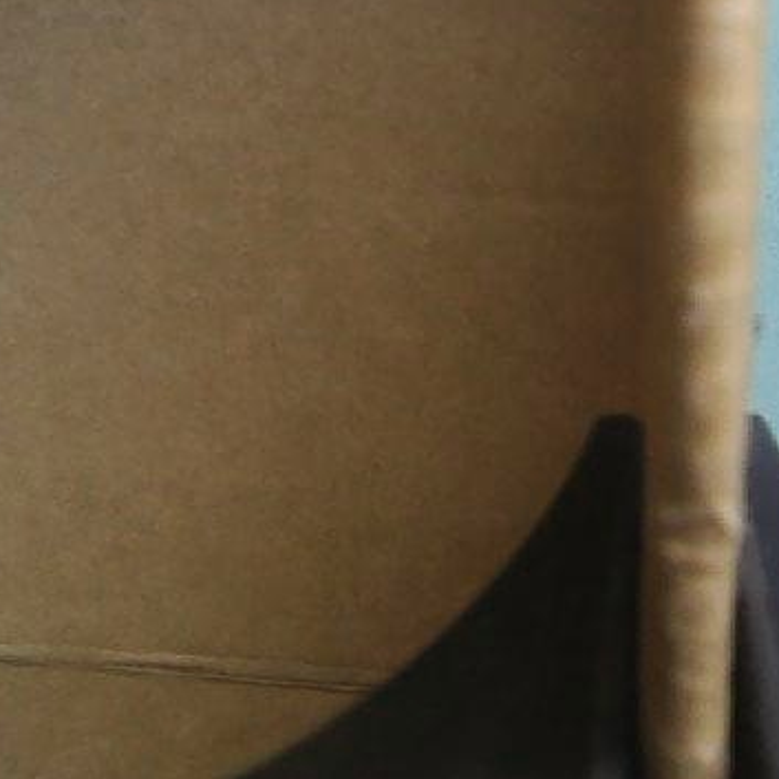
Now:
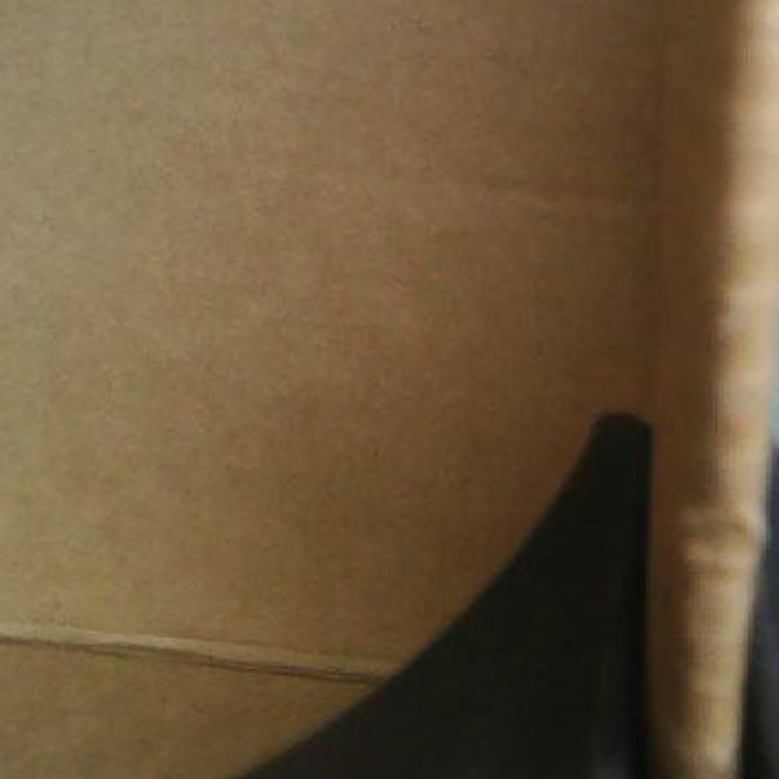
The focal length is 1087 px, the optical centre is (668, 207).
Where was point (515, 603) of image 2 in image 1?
on the gripper
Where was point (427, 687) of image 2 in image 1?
on the gripper
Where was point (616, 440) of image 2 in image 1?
on the gripper
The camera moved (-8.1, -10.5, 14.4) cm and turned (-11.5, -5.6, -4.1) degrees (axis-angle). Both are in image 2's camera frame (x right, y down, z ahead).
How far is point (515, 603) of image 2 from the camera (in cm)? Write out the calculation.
Same point in image 1: it moves with the camera, so can't triangulate
Depth by eye ~ 8.2 cm
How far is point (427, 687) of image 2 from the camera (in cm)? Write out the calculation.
Same point in image 1: it moves with the camera, so can't triangulate
Depth by eye ~ 7.0 cm
